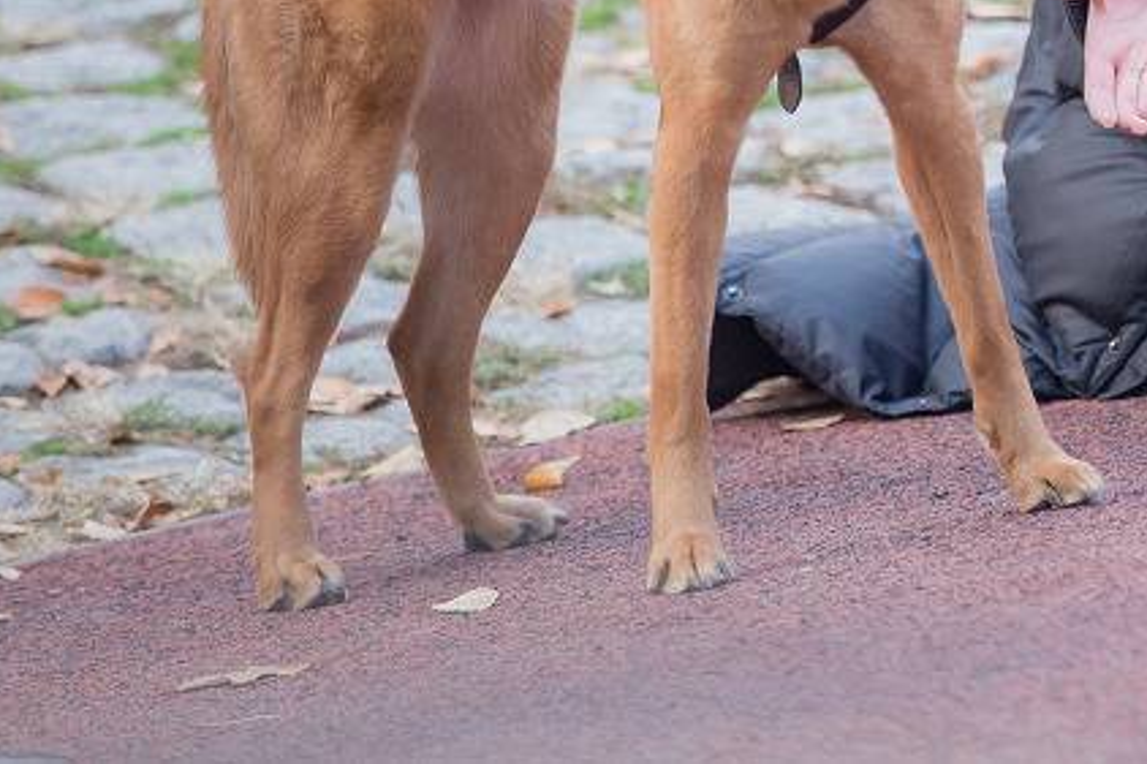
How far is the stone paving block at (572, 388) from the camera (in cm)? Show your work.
Edge pixels: (480, 388), (643, 388)
True size ≈ 23.1 cm
Apparent size = 643 − 480 = 163 px
Focal length ≈ 6370 px
Depth = focal length × true size ÷ apparent size = 6370 × 23.1 ÷ 163 = 902.7 cm
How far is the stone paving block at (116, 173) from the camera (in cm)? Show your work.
Edge pixels: (44, 181), (209, 157)
True size ≈ 26.4 cm
Apparent size = √((209 − 44)² + (181 − 157)²) = 167 px
Depth = focal length × true size ÷ apparent size = 6370 × 26.4 ÷ 167 = 1007.0 cm
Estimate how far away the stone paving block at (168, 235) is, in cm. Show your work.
Edge pixels: (111, 235), (223, 235)
True size ≈ 17.3 cm
Apparent size = 223 − 111 = 112 px
Depth = focal length × true size ÷ apparent size = 6370 × 17.3 ÷ 112 = 983.9 cm
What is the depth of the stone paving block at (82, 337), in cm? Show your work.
Edge pixels: (26, 337), (152, 337)
True size ≈ 18.1 cm
Apparent size = 152 − 26 = 126 px
Depth = focal length × true size ÷ apparent size = 6370 × 18.1 ÷ 126 = 915.1 cm
